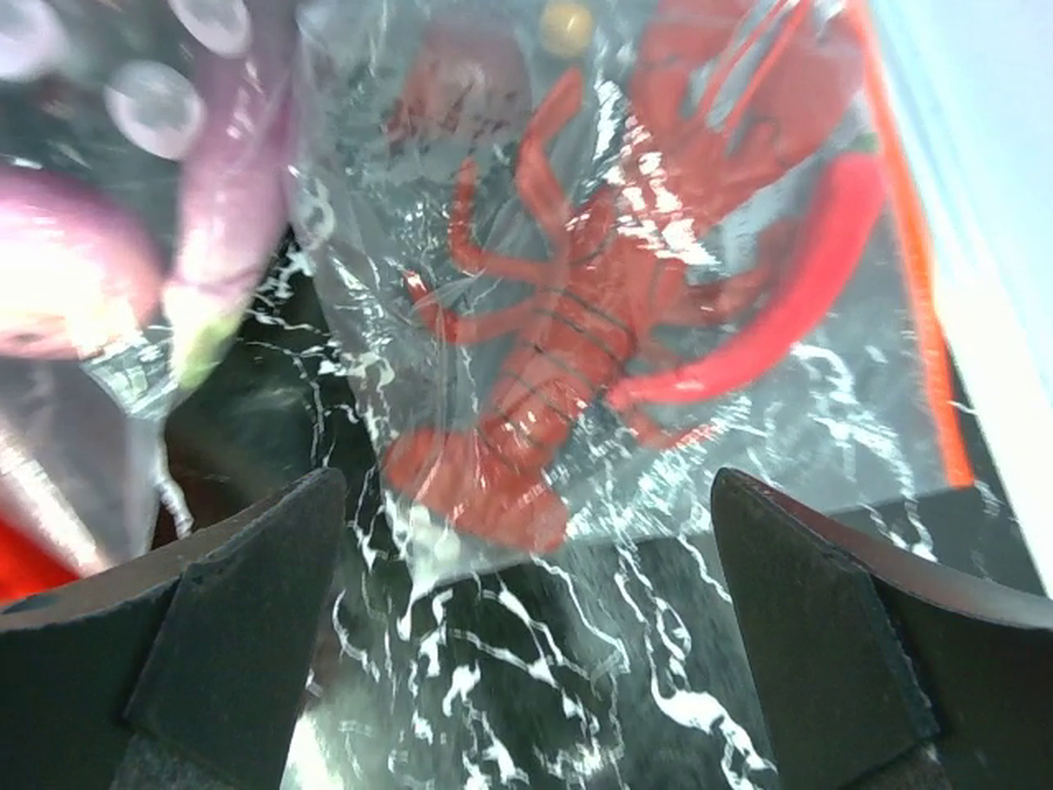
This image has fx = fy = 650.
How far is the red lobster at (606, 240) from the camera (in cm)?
29.0
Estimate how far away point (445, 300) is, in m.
0.279
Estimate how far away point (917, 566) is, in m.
0.089
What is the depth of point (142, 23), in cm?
18.4
